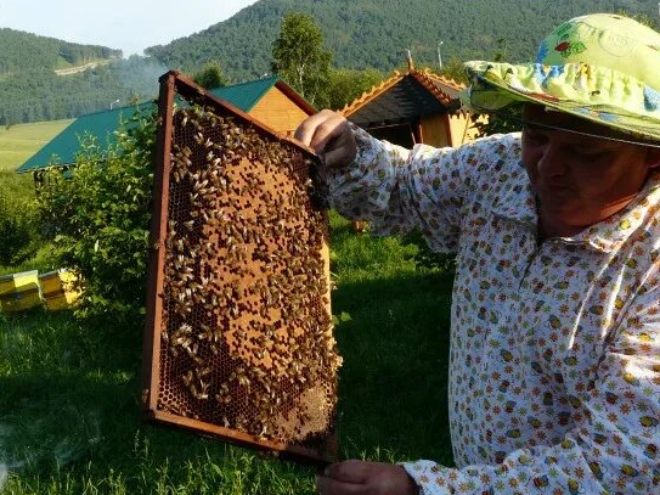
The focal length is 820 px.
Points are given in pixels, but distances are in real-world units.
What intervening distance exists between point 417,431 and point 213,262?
4.37 meters

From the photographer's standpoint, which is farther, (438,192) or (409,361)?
(409,361)

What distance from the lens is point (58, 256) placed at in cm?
857

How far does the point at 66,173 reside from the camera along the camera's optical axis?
9761 mm

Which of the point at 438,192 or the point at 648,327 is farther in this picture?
the point at 438,192

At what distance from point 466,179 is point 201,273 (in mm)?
773

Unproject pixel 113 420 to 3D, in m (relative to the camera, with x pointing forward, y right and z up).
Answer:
(7.17, -1.89, -1.51)

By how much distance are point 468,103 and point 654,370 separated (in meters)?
0.86

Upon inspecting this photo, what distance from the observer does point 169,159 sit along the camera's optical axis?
2099mm

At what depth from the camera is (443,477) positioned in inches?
67.0

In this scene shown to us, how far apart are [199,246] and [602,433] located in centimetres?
111

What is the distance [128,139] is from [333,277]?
2.28m

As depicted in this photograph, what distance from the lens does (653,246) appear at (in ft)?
5.76

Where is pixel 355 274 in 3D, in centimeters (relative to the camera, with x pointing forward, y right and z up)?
(1330, 40, -42)

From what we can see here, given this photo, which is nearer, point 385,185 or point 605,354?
point 605,354

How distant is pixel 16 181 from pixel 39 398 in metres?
39.6

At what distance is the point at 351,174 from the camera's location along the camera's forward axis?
2419 mm

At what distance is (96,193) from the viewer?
782 cm

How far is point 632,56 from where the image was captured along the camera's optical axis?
1.79 m

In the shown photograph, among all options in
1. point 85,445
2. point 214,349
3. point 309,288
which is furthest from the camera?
point 85,445

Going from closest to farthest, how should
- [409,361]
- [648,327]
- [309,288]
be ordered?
1. [648,327]
2. [309,288]
3. [409,361]

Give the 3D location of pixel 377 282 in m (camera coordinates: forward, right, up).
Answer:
(12.54, 0.71, -0.52)

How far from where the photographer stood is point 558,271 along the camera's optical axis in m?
1.89
